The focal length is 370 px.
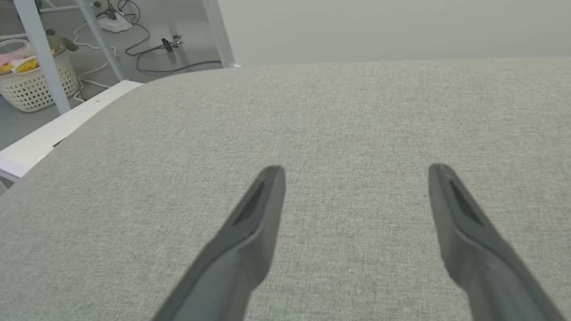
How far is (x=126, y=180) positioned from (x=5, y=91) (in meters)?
1.302

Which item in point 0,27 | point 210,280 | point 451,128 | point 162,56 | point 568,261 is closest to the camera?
point 210,280

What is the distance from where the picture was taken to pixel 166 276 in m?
0.218

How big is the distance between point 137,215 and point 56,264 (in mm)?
53

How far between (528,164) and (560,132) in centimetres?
4.8

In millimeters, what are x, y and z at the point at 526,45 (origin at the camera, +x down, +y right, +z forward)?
(-187, 388, 530)

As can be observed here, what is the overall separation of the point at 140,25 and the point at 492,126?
1962 millimetres

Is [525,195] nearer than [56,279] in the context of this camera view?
Yes

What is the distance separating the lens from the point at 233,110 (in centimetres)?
34.9

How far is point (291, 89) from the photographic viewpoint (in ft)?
1.192

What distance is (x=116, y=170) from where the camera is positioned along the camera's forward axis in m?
0.316

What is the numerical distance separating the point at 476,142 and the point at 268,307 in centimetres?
17.8

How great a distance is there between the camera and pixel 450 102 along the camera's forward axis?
0.288 m

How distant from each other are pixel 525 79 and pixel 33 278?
40.4 cm

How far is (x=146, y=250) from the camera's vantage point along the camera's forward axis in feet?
0.777

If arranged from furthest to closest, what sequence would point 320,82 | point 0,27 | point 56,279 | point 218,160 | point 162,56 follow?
point 0,27, point 162,56, point 320,82, point 218,160, point 56,279

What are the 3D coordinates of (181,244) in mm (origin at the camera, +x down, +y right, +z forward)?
(51, -62, 234)

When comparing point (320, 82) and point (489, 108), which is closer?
point (489, 108)

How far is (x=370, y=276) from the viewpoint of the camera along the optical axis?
7.35 inches

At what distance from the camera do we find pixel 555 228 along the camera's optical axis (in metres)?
0.179

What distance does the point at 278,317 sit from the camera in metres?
0.184

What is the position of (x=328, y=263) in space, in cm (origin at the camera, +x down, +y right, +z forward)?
(5.7, 2.4, 19.9)

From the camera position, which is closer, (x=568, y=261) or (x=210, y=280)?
(x=210, y=280)
